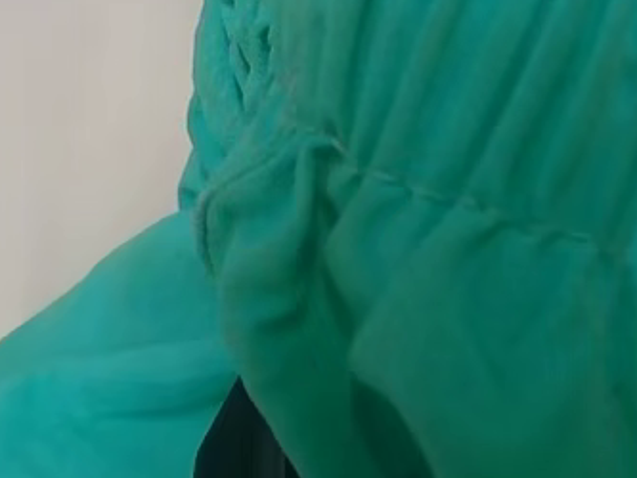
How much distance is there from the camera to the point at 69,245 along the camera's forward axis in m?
0.245

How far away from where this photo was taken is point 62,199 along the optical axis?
10.06 inches

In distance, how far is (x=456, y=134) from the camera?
0.199 feet

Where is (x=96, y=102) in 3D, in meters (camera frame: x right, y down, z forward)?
(-0.080, -0.049, 0.270)

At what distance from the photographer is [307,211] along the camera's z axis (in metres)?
0.063

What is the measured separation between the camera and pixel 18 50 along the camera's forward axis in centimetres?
29.7

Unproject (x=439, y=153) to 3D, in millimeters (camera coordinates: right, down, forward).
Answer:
(10, -7, 61)

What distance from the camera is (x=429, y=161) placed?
0.061 meters

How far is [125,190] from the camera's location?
0.813ft

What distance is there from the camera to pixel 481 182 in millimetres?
61

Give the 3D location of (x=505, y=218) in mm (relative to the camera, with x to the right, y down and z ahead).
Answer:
(15, -2, 61)

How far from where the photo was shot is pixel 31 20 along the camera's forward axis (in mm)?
303
